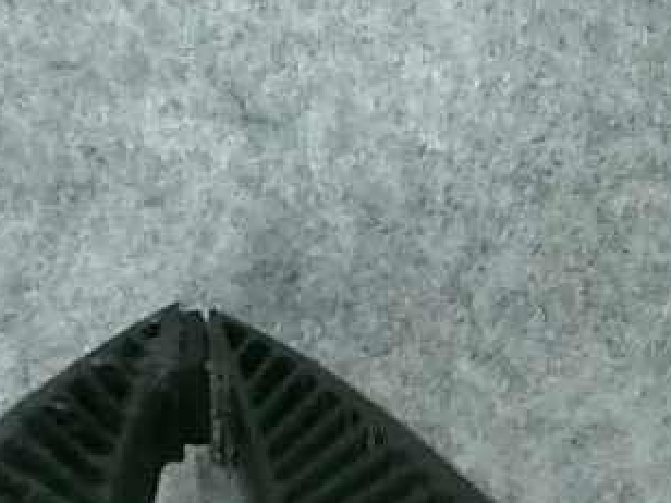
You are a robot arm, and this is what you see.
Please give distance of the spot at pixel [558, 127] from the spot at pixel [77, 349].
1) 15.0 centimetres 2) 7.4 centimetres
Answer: 2
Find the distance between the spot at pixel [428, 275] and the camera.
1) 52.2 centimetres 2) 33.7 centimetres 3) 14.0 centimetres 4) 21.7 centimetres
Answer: 3
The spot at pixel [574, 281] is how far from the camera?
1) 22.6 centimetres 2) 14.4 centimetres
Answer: 2
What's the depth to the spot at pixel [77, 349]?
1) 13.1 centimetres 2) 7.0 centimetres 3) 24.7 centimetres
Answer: 1
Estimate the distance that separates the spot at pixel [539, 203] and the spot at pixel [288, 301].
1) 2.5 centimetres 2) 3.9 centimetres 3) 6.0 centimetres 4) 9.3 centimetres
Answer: 2
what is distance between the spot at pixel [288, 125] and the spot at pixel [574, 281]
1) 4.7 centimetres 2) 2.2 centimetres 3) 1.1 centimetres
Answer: 1
